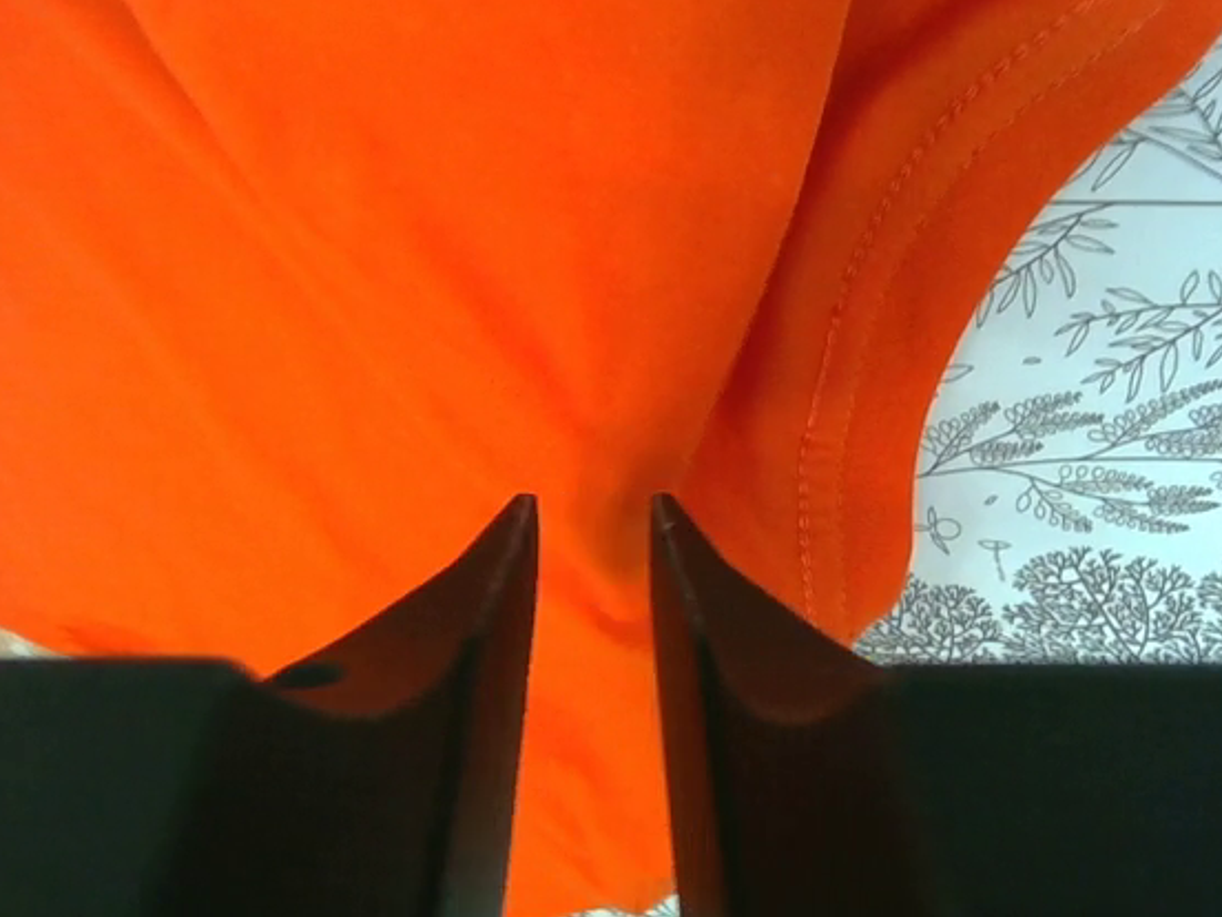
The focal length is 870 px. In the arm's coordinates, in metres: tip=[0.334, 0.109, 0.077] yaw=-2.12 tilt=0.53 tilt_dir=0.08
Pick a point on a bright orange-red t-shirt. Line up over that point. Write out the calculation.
Bright orange-red t-shirt: at (350, 202)
Spot straight below the gripper: (671, 390)
Error right in the picture: about -0.078 m
Error up in the picture: about 0.036 m
Picture right, in the arm's axes = (cos(yaw), sin(yaw)) = (cos(-2.12), sin(-2.12)) = (-0.522, -0.853)
Picture up, in the arm's axes = (-sin(yaw), cos(yaw)) = (0.853, -0.522)
Move = error right * picture right + error up * picture up = -0.078 * (-0.522, -0.853) + 0.036 * (0.853, -0.522) = (0.071, 0.048) m
Target = tip + move = (0.334, 0.109) + (0.071, 0.048) = (0.405, 0.157) m
Distance to move = sqrt(0.071^2 + 0.048^2) = 0.086 m
Lined up already (within 0.02 m)? 0.086 >= 0.02, so no
